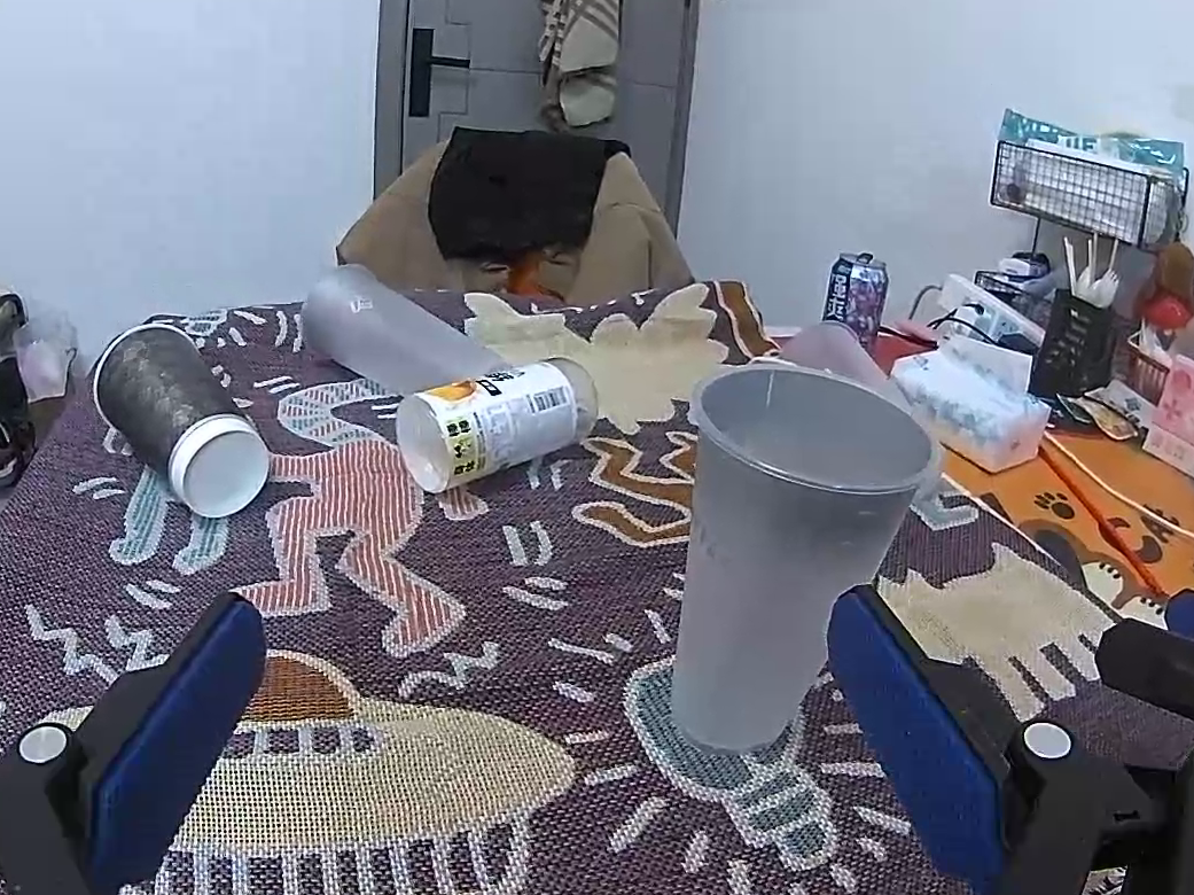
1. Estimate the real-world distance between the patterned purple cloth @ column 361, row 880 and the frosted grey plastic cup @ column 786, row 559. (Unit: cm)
18.5 centimeters
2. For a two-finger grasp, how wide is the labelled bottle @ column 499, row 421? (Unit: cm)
5.9 centimeters
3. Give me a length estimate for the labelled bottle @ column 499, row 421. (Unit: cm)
13.4 centimeters
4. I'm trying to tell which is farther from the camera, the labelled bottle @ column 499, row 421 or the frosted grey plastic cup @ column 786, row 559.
The labelled bottle
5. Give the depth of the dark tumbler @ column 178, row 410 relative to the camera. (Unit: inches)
14.9 inches
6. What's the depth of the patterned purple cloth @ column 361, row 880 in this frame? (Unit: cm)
20.1 centimeters
